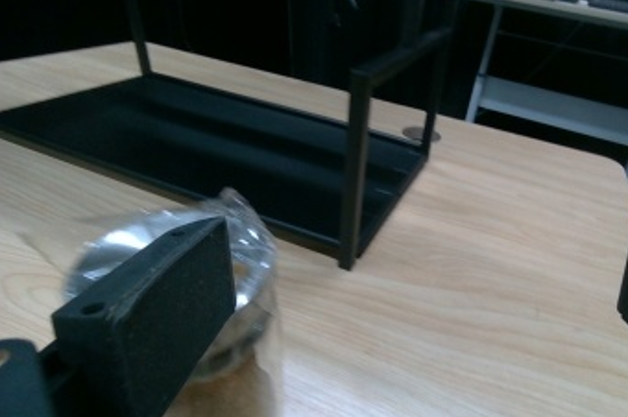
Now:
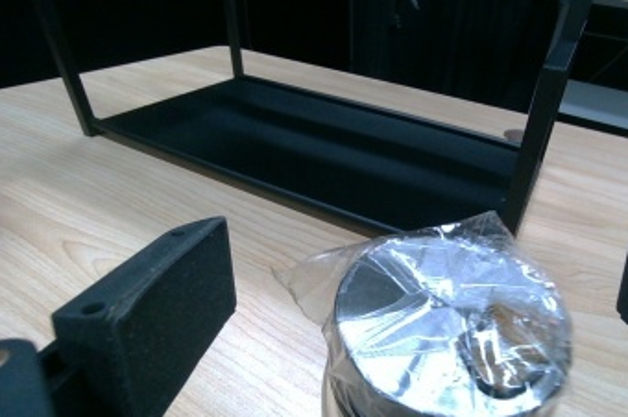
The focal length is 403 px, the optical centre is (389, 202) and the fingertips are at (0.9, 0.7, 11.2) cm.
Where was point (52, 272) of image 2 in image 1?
out of view
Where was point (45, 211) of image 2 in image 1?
out of view
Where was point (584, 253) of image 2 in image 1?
[443, 236]
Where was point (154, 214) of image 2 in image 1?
[27, 208]
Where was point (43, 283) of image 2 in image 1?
out of view
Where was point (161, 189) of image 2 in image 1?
[41, 183]
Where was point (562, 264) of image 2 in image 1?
[419, 246]
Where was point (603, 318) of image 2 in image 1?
[441, 290]
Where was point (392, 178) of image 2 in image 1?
[283, 173]
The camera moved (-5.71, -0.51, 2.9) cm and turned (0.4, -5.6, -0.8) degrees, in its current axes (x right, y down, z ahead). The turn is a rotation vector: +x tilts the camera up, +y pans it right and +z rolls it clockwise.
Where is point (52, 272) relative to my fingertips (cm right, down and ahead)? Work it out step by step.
In image 1: out of view, so can't triangulate
Depth by eye ≈ 19.3 cm
Right of the camera ≈ -16.3 cm
Down from the camera ≈ 3.4 cm
Offset = (right, down, depth) - fingertips = (-16.3, 3.4, 19.3) - (0.9, 0.7, 11.2) = (-17.2, 2.7, 8.1) cm
Is that point where the fingertips would close? no
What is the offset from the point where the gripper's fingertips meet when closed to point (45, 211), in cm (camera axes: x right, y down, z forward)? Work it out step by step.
In image 1: out of view, so can't triangulate
Depth by eye ≈ 22.8 cm
Right of the camera ≈ -19.7 cm
Down from the camera ≈ 0.5 cm
Offset = (right, down, depth) - fingertips = (-19.7, 0.5, 22.8) - (0.9, 0.7, 11.2) = (-20.6, -0.2, 11.6) cm
Is that point where the fingertips would close? no
